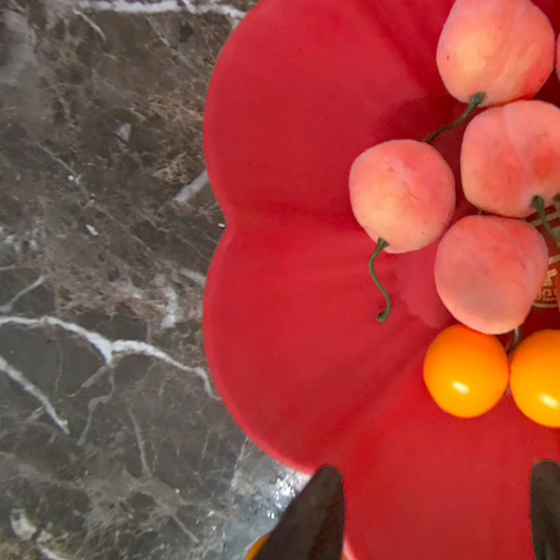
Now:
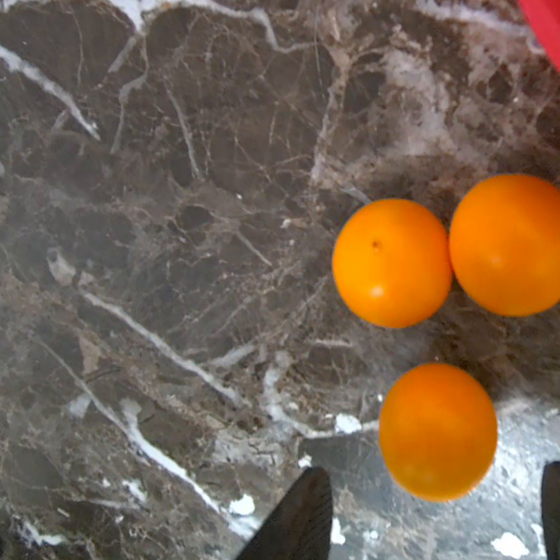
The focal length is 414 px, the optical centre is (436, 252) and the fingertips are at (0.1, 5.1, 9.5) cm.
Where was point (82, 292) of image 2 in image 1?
[40, 547]
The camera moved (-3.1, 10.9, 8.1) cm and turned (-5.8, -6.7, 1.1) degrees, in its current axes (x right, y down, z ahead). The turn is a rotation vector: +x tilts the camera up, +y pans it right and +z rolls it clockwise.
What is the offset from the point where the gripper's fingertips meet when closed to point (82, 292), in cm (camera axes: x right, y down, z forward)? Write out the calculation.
In image 1: (40, 547)
Lens distortion: small, but non-square pixels can throw off triangulation
Estimated depth ~ 17.1 cm
Right of the camera ~ -14.7 cm
Down from the camera ~ 1.5 cm
From the fingertips = (right, down, depth) - fingertips = (-14.7, 1.5, 17.1) - (0.1, 5.1, 9.5) = (-14.8, -3.6, 7.6) cm
Would closing now pinch that exact spot? no
